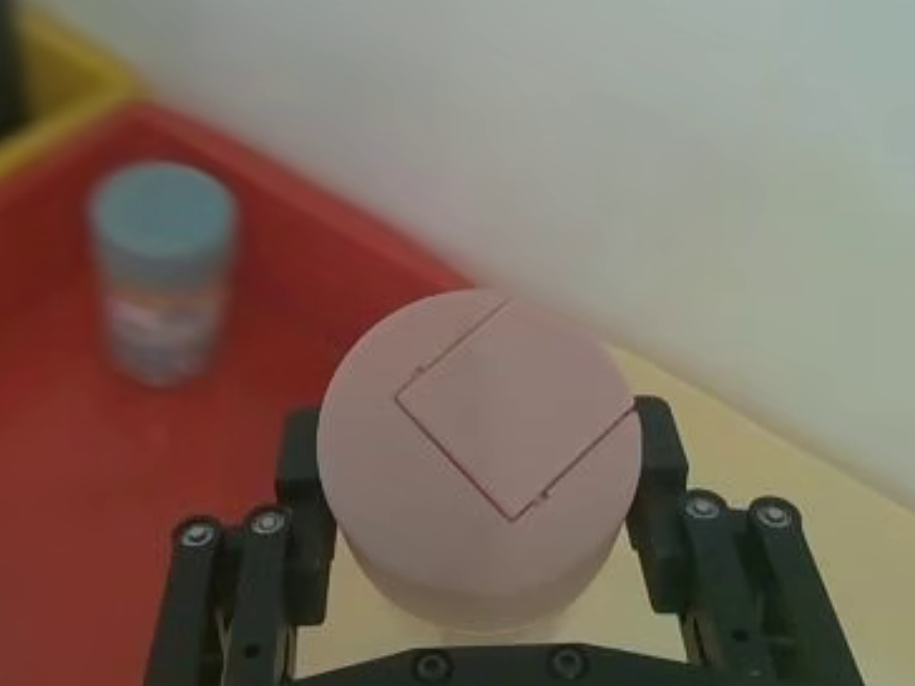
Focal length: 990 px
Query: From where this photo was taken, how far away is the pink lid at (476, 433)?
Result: Approximately 155 mm.
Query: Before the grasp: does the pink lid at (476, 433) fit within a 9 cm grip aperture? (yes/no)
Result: Yes.
